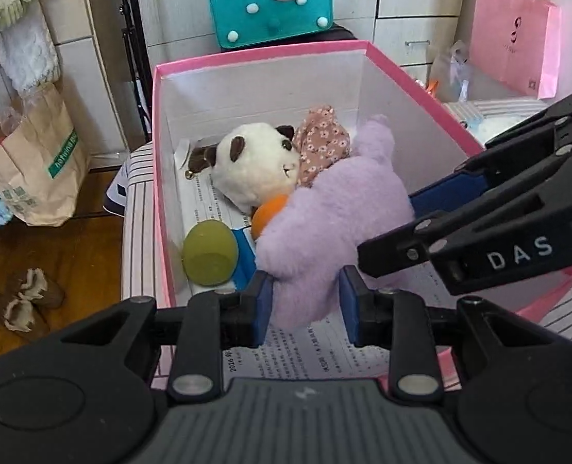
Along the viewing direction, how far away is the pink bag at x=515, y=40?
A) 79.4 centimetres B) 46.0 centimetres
A) 79.4 centimetres
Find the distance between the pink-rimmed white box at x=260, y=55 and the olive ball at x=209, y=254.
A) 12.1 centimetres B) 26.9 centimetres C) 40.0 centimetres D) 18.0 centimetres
D) 18.0 centimetres
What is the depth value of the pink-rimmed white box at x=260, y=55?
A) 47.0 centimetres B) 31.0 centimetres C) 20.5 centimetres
B) 31.0 centimetres
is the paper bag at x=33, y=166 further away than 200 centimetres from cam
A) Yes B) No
B) No
